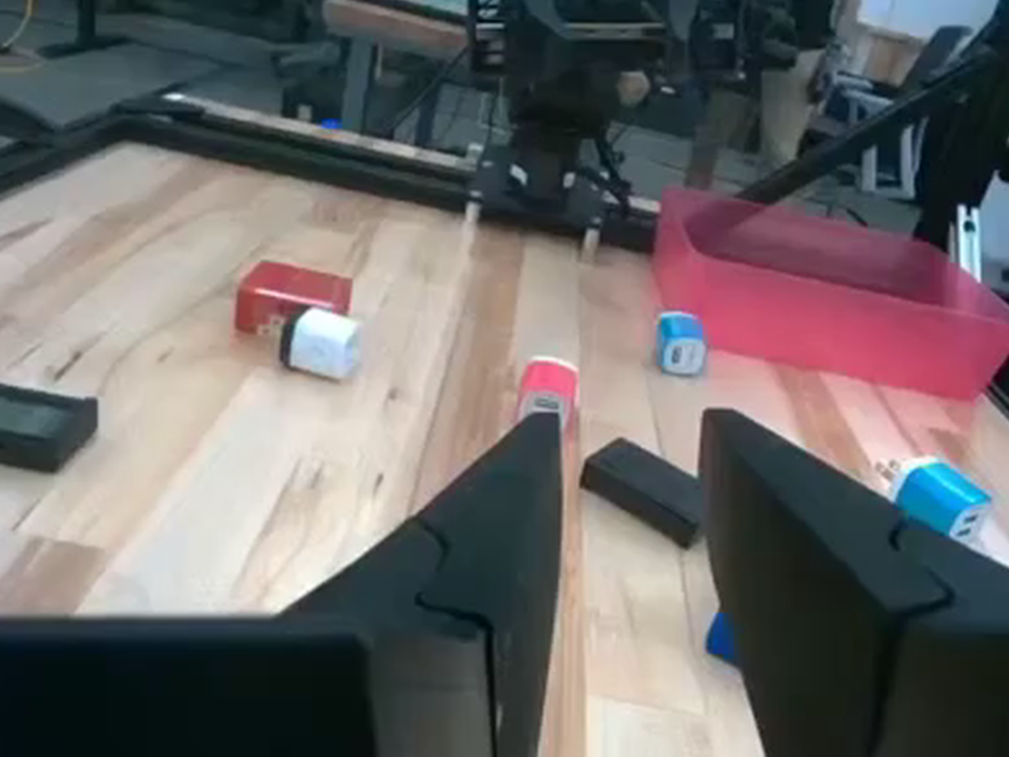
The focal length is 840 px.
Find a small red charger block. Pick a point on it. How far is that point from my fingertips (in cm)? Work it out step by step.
Where the fingertips would meet: pixel (640, 447), depth: about 11.0 cm
Small red charger block: pixel (281, 289), depth: about 47.0 cm
Ahead = object depth - fingertip depth = 47.0 - 11.0 = 36.0 cm
Right of the fingertips: about -16.9 cm
Down from the fingertips: about -2.6 cm
Distance = sqrt(ahead^2 + right^2 + down^2) = sqrt(36.0^2 + (-16.9)^2 + (-2.6)^2) = 39.9 cm
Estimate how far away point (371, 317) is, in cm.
52.9
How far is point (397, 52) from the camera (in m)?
2.035
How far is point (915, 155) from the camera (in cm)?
74.4
